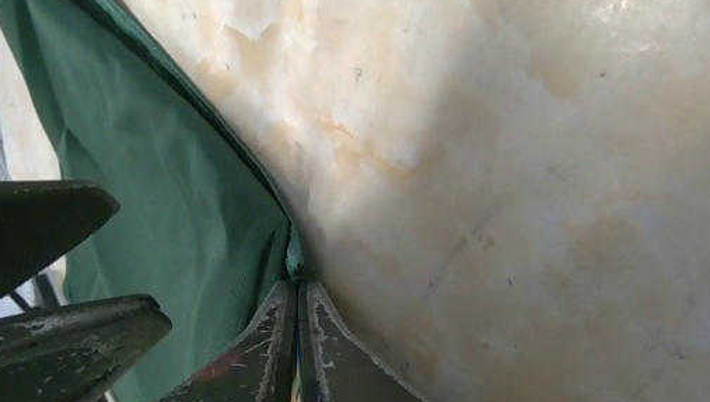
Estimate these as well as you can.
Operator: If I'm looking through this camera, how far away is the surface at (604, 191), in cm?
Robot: Depth: 8.4cm.
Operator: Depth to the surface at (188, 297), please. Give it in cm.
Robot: Looks like 19.3cm.
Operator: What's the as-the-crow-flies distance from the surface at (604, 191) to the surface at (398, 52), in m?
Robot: Around 0.045m, point to point.
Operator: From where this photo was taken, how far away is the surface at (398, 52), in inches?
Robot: About 4.4in.
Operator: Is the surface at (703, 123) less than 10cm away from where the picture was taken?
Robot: yes
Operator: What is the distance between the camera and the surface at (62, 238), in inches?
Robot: The camera is 5.5in from the surface at (62, 238).
